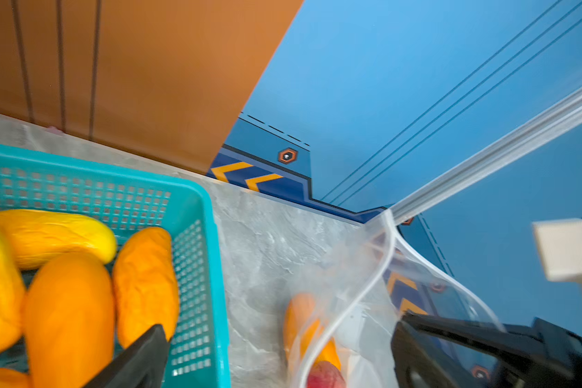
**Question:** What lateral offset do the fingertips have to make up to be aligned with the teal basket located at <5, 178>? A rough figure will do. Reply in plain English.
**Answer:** 28 cm left or so.

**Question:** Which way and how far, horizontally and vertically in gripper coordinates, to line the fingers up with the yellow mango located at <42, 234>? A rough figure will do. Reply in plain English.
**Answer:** Go 25 cm left and 5 cm down.

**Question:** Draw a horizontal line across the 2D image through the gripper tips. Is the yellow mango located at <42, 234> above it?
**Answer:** Yes.

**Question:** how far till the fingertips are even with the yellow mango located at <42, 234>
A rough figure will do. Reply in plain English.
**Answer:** 14 cm ahead.

